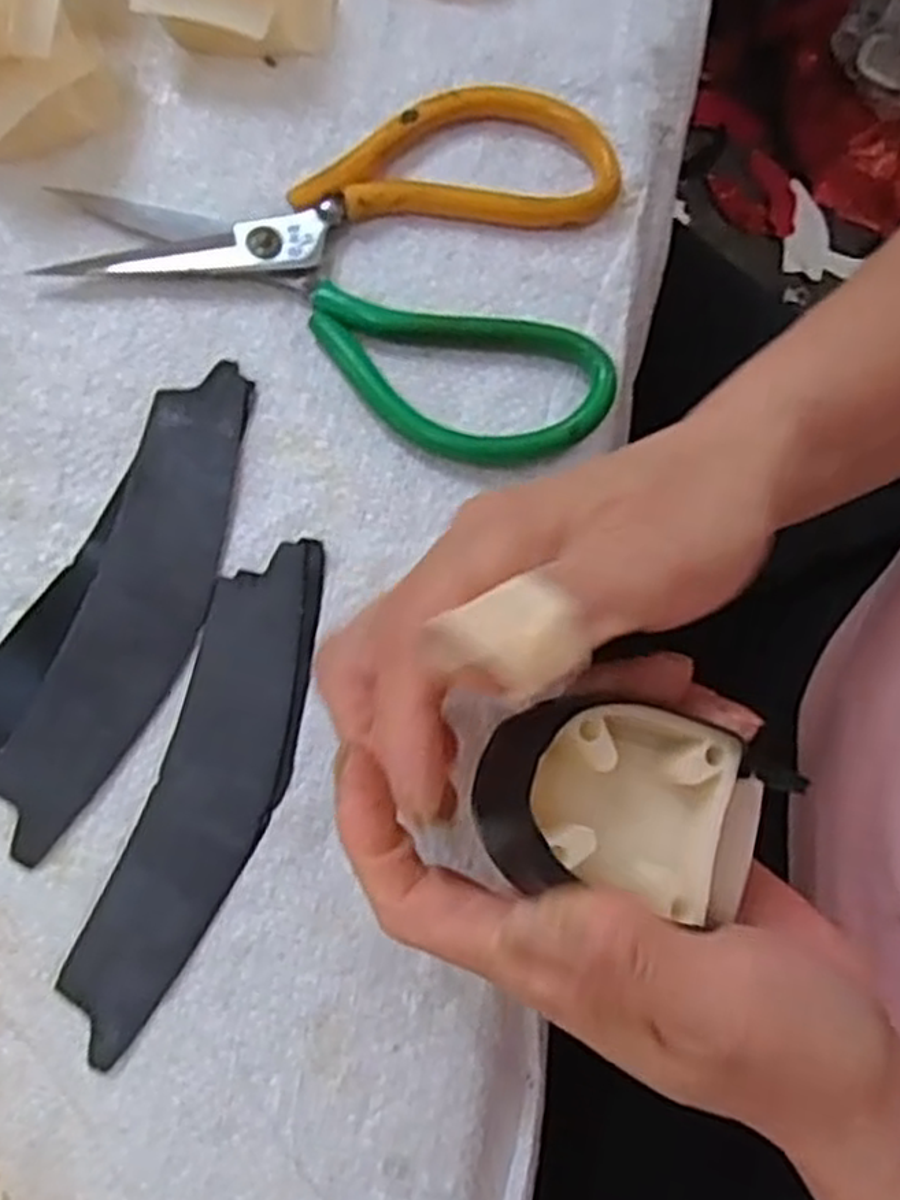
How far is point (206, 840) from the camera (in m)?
0.28
